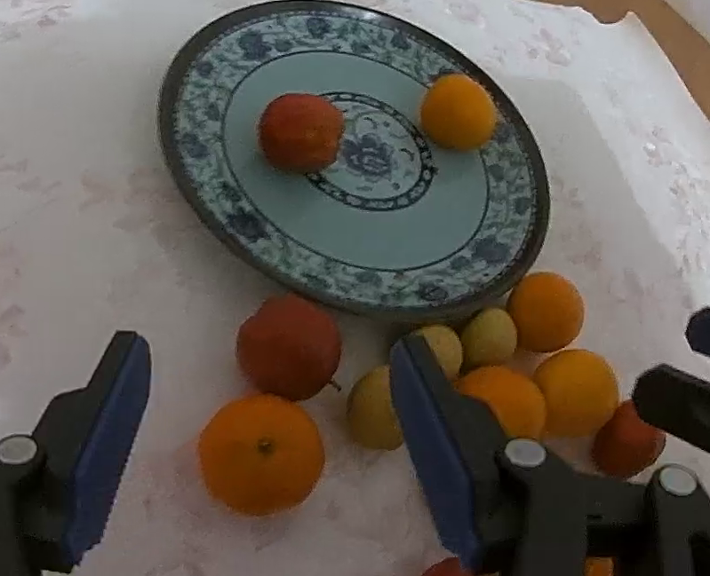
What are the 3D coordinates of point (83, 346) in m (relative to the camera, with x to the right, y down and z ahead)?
(-0.086, 0.021, 0.161)

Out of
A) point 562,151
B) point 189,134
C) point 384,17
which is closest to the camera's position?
point 189,134

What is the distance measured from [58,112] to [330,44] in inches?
5.46

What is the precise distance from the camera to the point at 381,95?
0.836 ft

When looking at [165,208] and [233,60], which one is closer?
[165,208]

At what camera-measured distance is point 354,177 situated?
0.23 metres

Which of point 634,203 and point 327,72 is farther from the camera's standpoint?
point 634,203

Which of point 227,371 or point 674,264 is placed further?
point 674,264

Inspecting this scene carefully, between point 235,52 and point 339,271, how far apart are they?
0.381 feet

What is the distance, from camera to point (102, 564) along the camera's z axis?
135 millimetres

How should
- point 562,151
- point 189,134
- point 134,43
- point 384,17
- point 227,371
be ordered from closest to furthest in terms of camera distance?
1. point 227,371
2. point 189,134
3. point 134,43
4. point 384,17
5. point 562,151

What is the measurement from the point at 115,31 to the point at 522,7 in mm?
292

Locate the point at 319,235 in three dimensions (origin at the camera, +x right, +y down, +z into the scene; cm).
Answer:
(-1.3, -2.0, 20.6)

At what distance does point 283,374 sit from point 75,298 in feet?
0.25

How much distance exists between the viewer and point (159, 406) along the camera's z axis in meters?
0.16

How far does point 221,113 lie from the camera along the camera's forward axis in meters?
0.22

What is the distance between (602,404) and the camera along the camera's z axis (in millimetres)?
189

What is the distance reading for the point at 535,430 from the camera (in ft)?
0.58

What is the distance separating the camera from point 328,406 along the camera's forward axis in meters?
0.18

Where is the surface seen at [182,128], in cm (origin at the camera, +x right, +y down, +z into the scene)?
(-6.6, -6.1, 19.8)

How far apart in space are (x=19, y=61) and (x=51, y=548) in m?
0.23

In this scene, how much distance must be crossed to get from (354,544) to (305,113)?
0.15m

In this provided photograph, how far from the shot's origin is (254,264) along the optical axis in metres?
0.17
